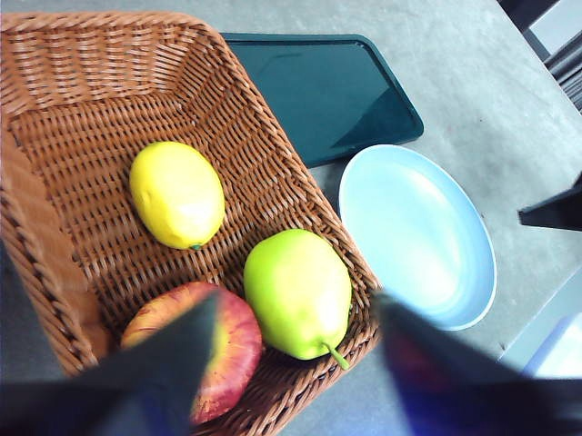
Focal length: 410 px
The true width of the yellow lemon is 5.6 centimetres.
Of the two, the wicker basket and the yellow lemon, the farther is the wicker basket.
Looking at the green apple-like fruit and the flat black tray, the one further back is the flat black tray.
